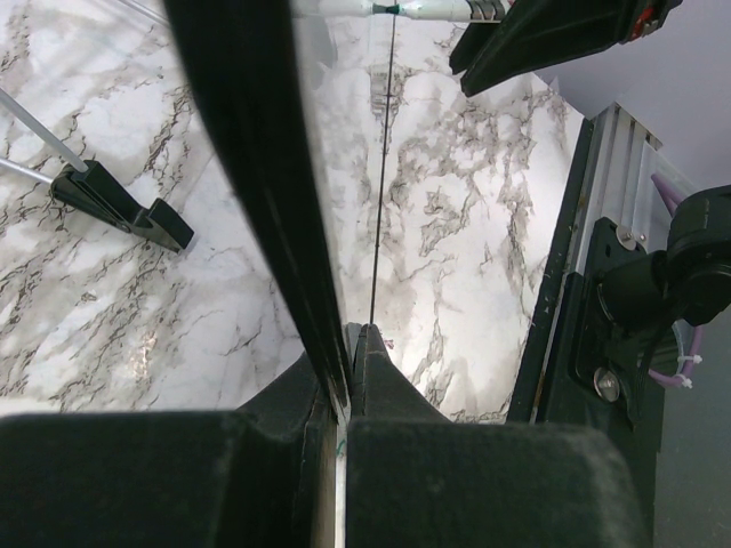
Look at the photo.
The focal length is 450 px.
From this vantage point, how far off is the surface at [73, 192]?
23.3 centimetres
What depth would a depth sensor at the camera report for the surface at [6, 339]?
21.7 centimetres
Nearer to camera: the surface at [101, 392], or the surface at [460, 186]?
the surface at [101, 392]
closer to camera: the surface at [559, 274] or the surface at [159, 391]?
the surface at [159, 391]
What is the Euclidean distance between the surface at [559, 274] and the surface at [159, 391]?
35.4 centimetres
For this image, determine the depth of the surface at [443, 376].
32.2 centimetres
